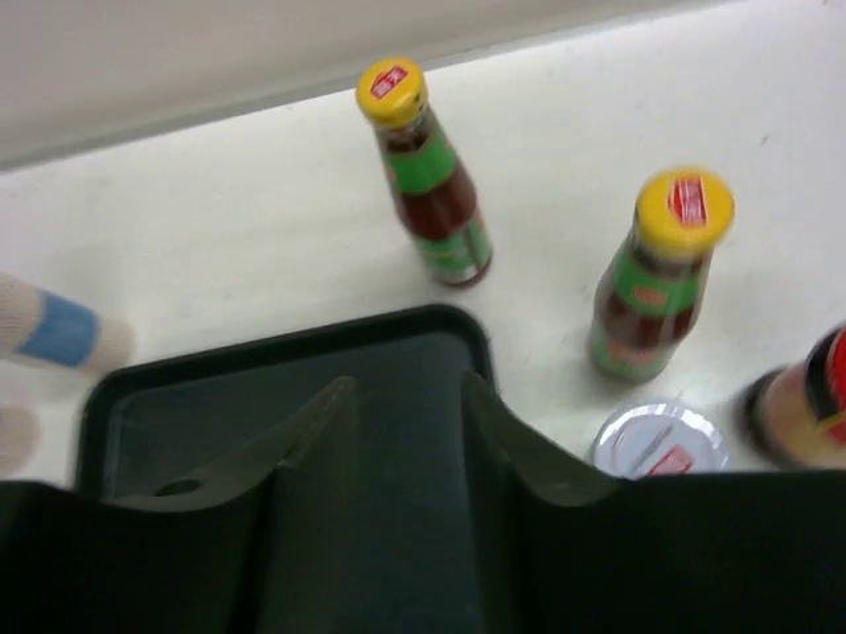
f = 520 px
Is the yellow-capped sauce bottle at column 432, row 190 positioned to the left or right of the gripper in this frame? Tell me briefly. right
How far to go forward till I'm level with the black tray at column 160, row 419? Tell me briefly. Around 135 mm forward.
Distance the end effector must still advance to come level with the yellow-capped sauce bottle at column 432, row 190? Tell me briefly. Looks like 160 mm.
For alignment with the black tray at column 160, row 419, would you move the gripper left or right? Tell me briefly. My answer: left.
